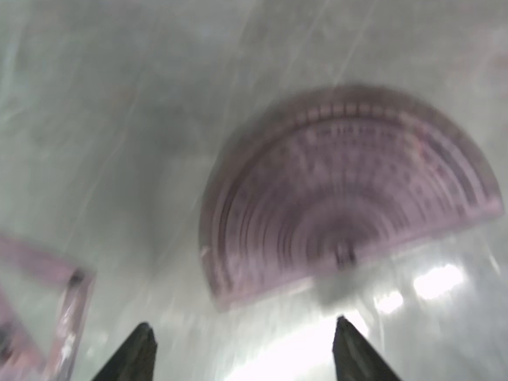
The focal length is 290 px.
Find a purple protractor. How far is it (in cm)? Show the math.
Position in the image: (351, 174)
Edges: (200, 222), (464, 133)
Span in the image = sqrt((464 - 200)**2 + (222 - 133)**2) = 279 px
True span ~ 9.4 cm
Depth = focal length * true span / span in the image = 290 * 9.4 / 279 = 9.8 cm
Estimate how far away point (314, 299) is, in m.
0.111
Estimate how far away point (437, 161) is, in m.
0.097
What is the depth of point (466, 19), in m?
0.088
